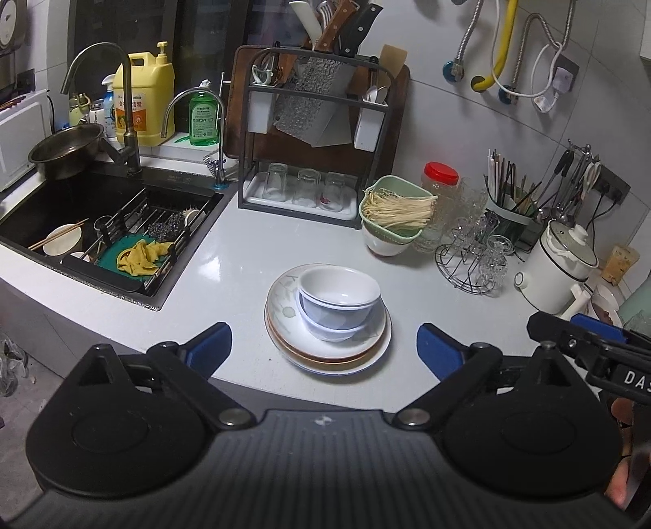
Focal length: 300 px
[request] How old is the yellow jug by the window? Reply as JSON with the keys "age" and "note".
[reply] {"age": null, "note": "The photo can't show how old the jug is."}
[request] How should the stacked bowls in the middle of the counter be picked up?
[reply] Lift the stack gently from below and keep it level, so the bowls don't slip or knock together.
[request] Tell me how far into the scene the red-lidded jar at pixel column 442, row 179 sits, measured from the camera.
[reply] around 68.8 cm
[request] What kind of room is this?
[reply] A kitchen
